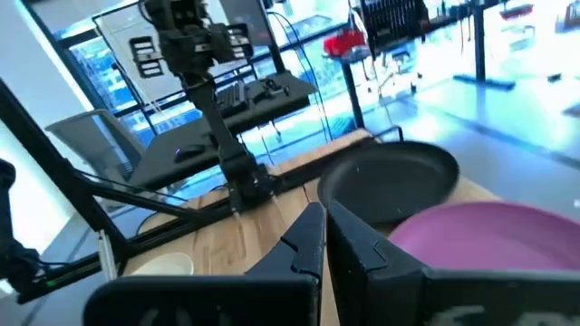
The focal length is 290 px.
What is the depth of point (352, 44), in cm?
266.1
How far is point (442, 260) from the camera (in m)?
0.292
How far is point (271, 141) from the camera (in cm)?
343.1
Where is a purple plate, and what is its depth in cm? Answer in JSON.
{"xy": [472, 235], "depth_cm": 30.0}
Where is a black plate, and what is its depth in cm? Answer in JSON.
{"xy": [393, 177], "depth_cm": 44.0}
